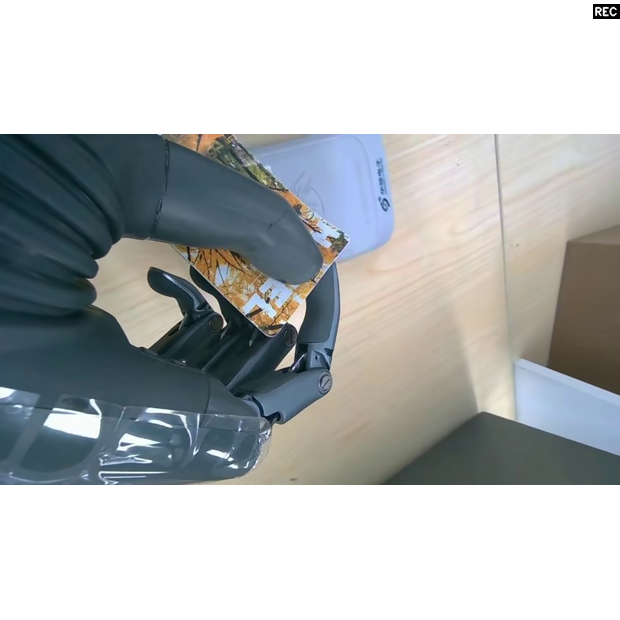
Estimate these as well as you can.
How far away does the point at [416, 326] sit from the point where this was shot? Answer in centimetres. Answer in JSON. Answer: {"result_cm": 31.6}
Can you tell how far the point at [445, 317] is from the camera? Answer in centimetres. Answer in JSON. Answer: {"result_cm": 33.0}
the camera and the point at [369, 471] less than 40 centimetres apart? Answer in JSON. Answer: {"result": true}
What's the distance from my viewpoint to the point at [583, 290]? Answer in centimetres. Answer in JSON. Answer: {"result_cm": 37.5}
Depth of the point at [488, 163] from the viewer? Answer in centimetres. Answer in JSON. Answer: {"result_cm": 29.4}
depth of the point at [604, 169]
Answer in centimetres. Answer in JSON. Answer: {"result_cm": 37.2}
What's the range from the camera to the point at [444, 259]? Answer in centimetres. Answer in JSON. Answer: {"result_cm": 30.5}
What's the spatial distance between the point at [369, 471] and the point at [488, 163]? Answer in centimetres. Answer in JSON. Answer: {"result_cm": 33.7}
